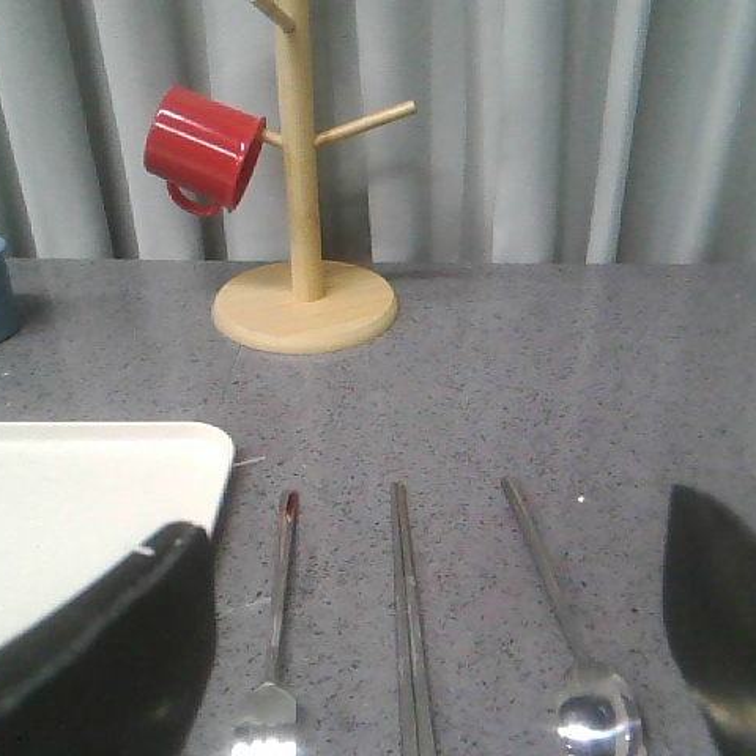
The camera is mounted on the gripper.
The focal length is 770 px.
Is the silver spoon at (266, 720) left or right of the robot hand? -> left
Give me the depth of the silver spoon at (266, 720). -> 327 millimeters
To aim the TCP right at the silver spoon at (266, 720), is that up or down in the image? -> down
